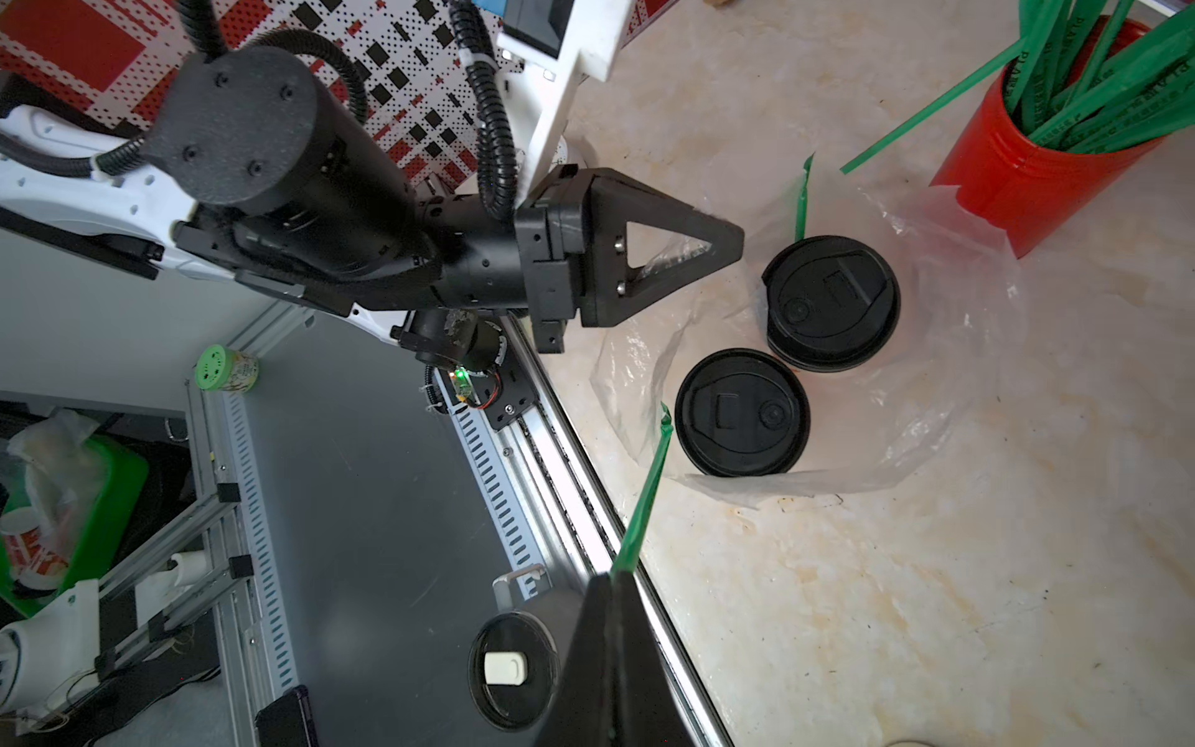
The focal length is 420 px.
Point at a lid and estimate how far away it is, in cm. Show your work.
Location: (740, 398)
Edge pixels: (675, 412), (809, 412)
Size in pixels = 809 - 675 = 134 px
Actual size ≈ 8.6 cm
Depth = focal length × actual size / size in pixels = 420 × 8.6 / 134 = 27.0 cm
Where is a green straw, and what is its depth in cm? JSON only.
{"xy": [1010, 53], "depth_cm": 29.6}
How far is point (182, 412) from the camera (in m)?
0.829
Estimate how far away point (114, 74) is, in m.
0.420
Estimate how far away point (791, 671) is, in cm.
38.5
